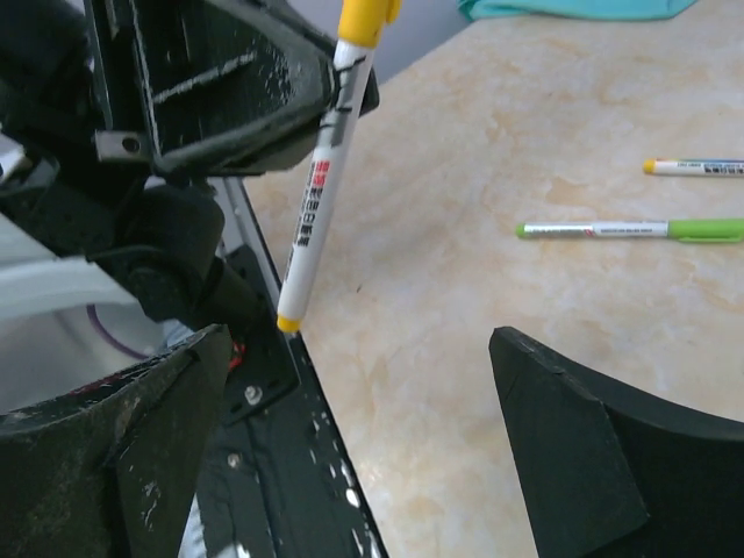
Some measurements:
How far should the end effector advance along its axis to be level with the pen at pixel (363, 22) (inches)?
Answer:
1.7
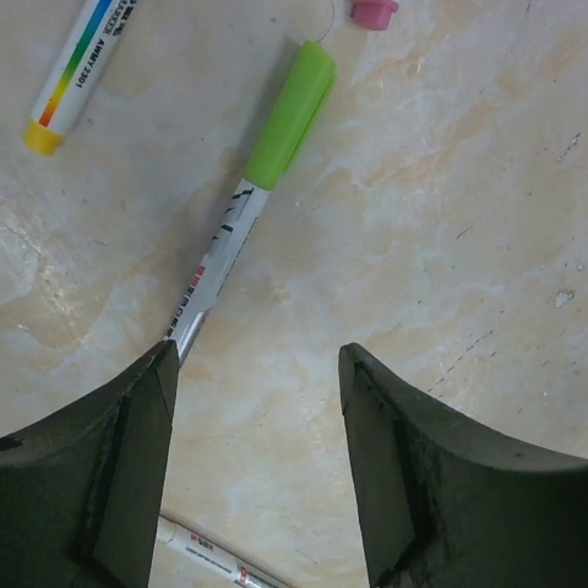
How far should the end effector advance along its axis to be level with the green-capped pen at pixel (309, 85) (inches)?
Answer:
2.0
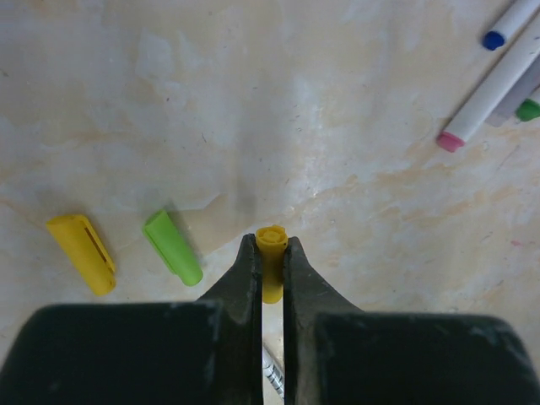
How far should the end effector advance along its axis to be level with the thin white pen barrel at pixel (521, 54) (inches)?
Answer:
3.3
